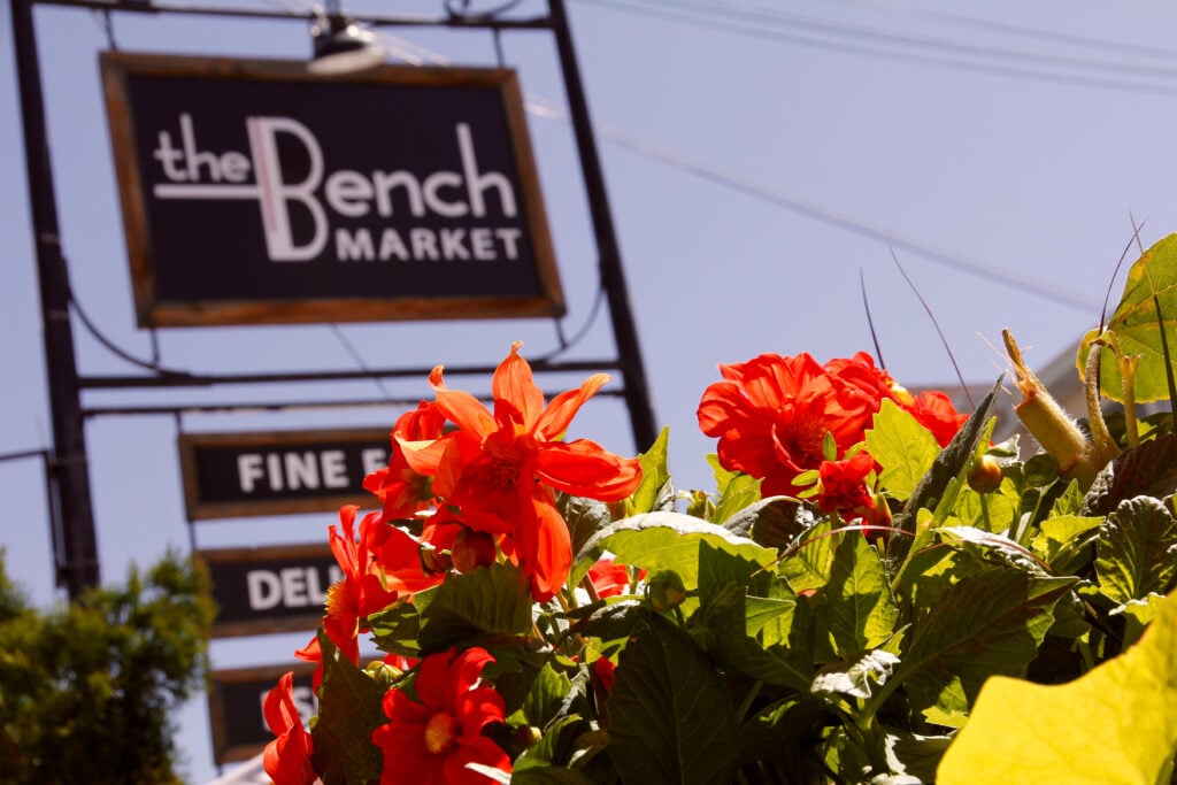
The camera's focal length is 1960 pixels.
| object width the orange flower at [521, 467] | 11.6 centimeters |
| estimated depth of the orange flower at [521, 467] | 95.2 centimeters |
